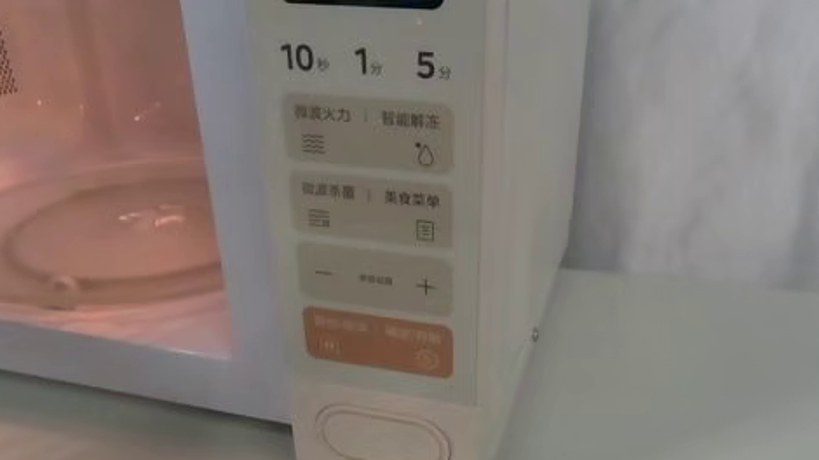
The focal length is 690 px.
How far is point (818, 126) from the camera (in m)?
0.522
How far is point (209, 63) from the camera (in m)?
0.224
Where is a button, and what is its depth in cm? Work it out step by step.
Pixel: (382, 441)
Edges: (317, 426), (450, 451)
Size in the image = √((450 − 317)² + (451 − 426)²) = 135 px
True size ≈ 5.7 cm
Distance = focal length × true size ÷ size in the image = 690 × 5.7 ÷ 135 = 29.1 cm
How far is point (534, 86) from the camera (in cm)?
27.4
